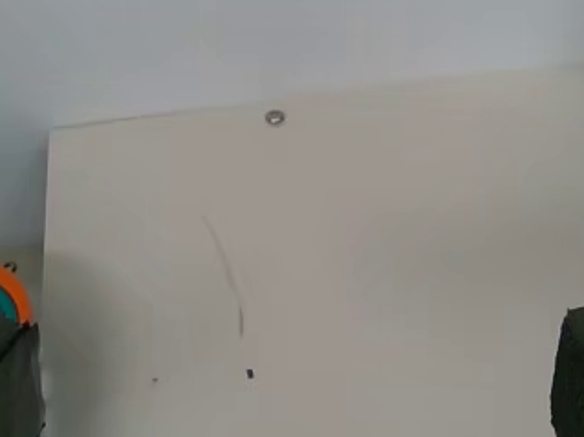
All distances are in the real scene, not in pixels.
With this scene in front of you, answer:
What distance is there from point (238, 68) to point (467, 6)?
0.556 ft

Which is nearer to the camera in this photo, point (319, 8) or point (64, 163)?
point (319, 8)

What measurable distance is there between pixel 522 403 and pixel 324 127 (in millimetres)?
247

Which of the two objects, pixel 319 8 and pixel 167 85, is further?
pixel 167 85

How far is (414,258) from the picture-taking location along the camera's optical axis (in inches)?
18.67

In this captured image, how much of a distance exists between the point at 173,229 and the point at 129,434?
5.62 inches

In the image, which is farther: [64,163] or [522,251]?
[64,163]

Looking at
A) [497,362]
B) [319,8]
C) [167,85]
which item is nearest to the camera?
[497,362]

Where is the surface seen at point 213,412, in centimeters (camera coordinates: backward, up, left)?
(-42.4, -11.6, 4.6)

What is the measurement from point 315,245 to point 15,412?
38.1 cm

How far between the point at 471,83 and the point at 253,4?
0.185m

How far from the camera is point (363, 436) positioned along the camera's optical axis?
0.410 meters

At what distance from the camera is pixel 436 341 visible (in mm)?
441

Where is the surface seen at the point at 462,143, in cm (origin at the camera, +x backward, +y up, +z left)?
(-52.7, 5.5, -12.7)

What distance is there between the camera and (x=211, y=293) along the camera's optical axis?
0.468 m

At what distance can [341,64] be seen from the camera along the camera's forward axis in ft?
1.766

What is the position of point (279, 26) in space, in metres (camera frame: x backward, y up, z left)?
(-0.502, 0.131, 0.008)

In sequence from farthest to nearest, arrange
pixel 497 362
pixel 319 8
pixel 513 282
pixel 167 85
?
1. pixel 167 85
2. pixel 319 8
3. pixel 513 282
4. pixel 497 362

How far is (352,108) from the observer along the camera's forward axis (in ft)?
1.802

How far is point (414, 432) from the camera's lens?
0.409 metres

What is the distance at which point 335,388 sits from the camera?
1.401 feet

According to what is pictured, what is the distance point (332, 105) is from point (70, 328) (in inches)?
9.82

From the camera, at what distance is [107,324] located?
46.0 centimetres
